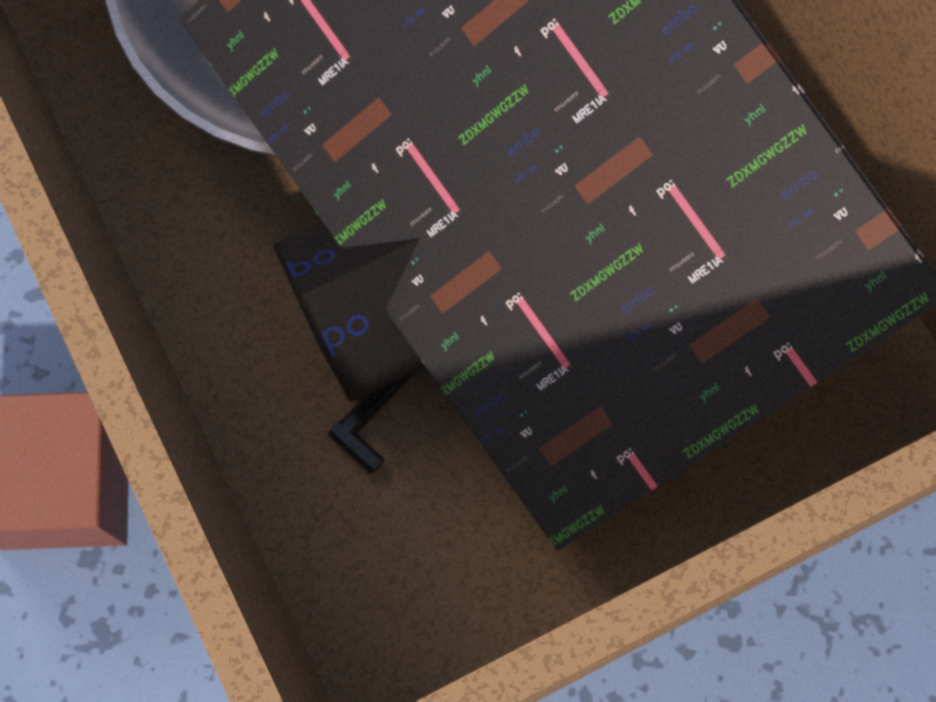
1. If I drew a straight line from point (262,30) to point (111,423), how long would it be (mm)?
about 177 millimeters
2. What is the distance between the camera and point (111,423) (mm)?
about 349 millimeters
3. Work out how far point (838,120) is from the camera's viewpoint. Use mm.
about 519 millimeters
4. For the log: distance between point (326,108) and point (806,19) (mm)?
about 163 millimeters
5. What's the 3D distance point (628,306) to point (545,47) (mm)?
about 81 millimeters
